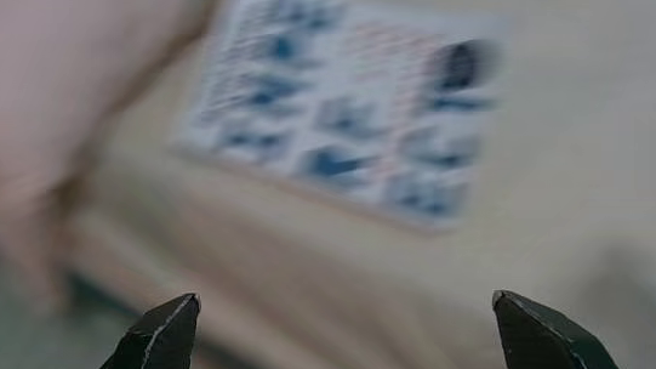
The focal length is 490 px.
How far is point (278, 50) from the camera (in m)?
0.366
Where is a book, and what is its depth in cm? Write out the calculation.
Position in the image: (344, 107)
Endpoints: (313, 185), (373, 4)
Apparent size = √((373 - 313)² + (185 - 4)²) = 191 px
Physical size ≈ 14.7 cm
Depth = focal length · physical size / apparent size = 490 · 14.7 / 191 = 37.7 cm
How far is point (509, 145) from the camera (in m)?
0.380
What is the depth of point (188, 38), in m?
0.381
